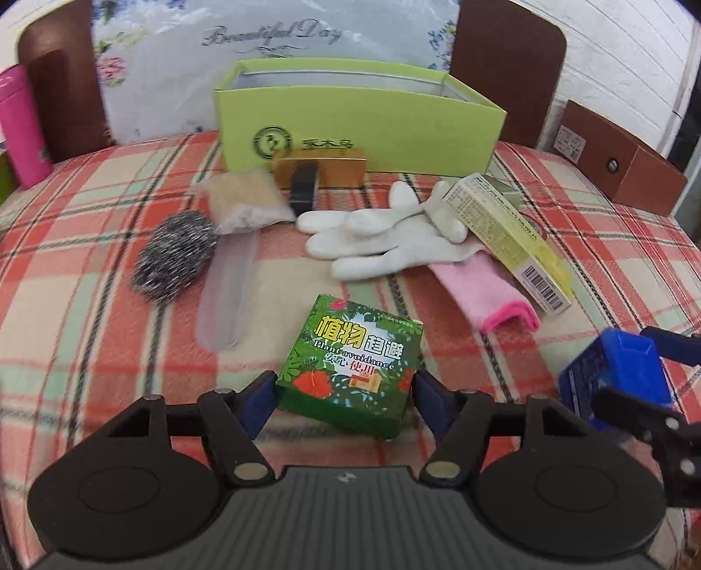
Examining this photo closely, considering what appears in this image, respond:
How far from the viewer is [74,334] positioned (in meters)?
0.16

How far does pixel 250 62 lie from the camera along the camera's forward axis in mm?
314

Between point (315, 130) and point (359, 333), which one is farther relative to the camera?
point (315, 130)

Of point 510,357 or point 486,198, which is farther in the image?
point 486,198

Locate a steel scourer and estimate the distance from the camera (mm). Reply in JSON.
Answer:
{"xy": [175, 260], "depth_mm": 173}

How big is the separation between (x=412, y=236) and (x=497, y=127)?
0.18 metres

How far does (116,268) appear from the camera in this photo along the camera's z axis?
20.0cm

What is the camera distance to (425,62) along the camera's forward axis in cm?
34.7

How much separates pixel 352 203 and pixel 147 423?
23.2 cm

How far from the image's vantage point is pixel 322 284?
0.21 meters

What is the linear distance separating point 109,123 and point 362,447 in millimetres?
498

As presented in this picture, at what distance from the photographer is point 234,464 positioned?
0.06m

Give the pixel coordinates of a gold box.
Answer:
(323,169)

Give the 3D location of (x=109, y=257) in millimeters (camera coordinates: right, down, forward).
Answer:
(-186, -31, 206)

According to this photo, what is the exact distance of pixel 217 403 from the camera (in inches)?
3.57

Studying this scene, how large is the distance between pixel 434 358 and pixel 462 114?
9.11 inches

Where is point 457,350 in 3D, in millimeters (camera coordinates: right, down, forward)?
(67, 32, 186)

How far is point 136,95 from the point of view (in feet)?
1.00

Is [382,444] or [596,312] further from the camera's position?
[596,312]

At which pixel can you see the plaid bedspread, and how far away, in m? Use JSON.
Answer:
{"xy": [109, 351], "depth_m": 0.159}
